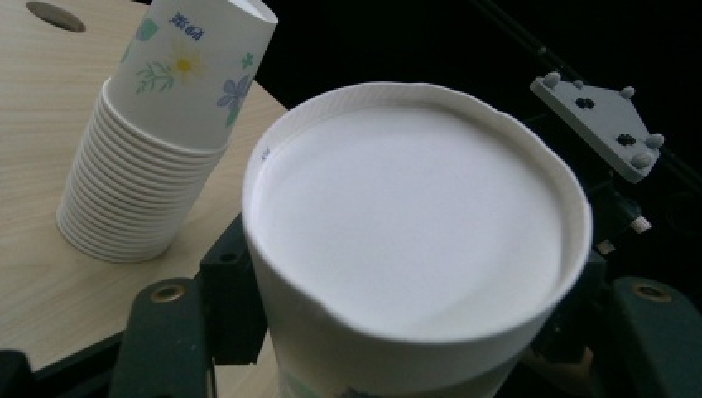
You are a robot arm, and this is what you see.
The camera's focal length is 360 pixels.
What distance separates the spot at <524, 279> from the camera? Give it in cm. The depth is 6.2 cm.
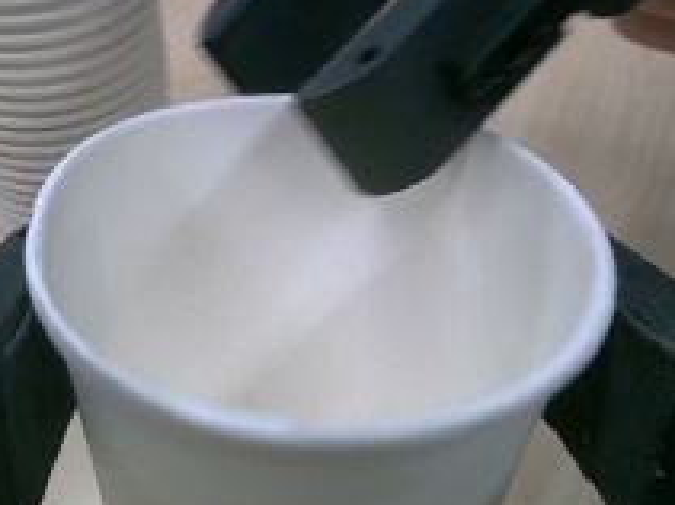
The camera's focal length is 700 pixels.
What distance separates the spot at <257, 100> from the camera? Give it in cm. The depth is 9.4 cm.
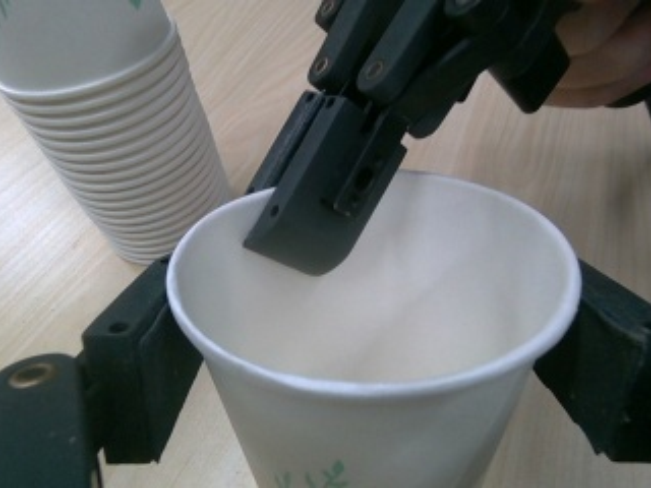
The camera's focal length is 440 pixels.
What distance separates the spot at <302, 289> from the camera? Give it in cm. The depth is 10.4 cm.
